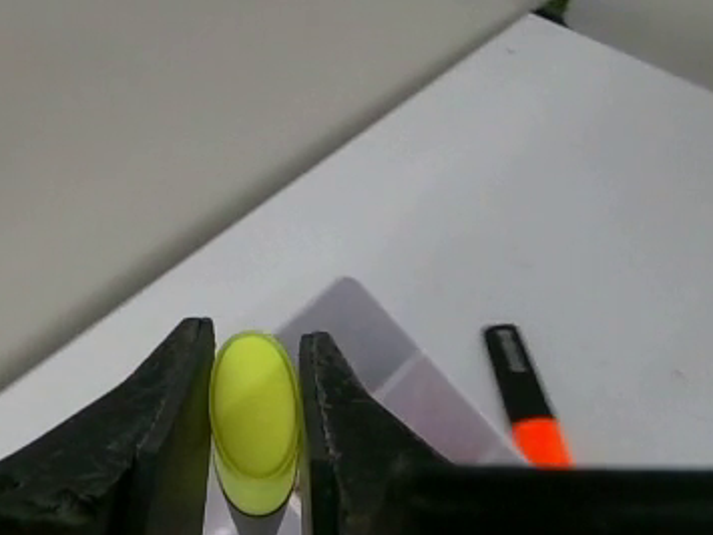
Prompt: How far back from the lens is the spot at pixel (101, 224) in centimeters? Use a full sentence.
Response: The camera sees the spot at pixel (101, 224) at a depth of 47.1 centimetres.

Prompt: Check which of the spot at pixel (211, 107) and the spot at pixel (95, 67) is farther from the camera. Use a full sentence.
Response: For the spot at pixel (211, 107) versus the spot at pixel (95, 67), the deeper object is the spot at pixel (211, 107).

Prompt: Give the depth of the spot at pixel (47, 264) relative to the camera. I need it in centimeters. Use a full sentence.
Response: The spot at pixel (47, 264) is at a depth of 45.4 centimetres.

